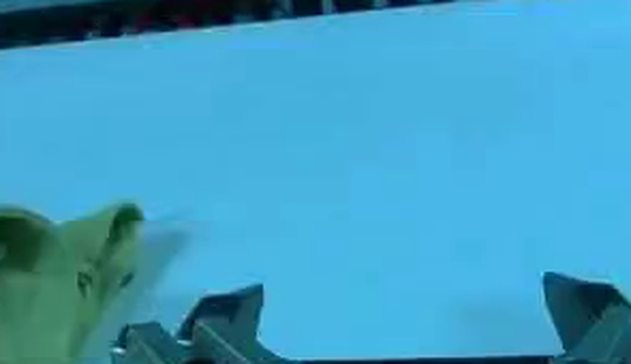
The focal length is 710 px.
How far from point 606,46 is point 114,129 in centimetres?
38.4

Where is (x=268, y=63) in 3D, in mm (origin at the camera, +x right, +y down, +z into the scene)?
(-38, -101, 606)

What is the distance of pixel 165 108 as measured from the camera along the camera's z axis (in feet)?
1.859

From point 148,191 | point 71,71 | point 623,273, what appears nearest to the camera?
point 623,273

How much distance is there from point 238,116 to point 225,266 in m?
0.170

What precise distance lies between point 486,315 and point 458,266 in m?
0.038

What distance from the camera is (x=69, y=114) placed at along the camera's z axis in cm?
58.4

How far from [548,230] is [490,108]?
13.8 centimetres

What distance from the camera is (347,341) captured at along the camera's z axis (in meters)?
0.331

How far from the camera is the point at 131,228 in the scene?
40.5cm

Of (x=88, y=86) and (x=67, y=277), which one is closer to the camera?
(x=67, y=277)

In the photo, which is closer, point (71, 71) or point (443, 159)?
point (443, 159)

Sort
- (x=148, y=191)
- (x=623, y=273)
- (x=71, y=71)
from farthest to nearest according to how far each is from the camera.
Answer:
(x=71, y=71) → (x=148, y=191) → (x=623, y=273)

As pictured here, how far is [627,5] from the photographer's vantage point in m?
0.580

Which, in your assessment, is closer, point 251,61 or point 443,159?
point 443,159

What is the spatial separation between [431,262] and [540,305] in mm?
61

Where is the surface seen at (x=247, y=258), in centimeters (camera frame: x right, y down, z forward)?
(-3.6, 4.1, 39.5)

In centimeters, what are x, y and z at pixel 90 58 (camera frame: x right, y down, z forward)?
(-20.6, -11.5, 67.8)

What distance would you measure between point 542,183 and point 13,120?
421 mm

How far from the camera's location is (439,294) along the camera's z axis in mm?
343

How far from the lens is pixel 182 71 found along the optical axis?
2.023ft

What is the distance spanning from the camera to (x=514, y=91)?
49.8 centimetres

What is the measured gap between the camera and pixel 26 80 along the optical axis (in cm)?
65.7
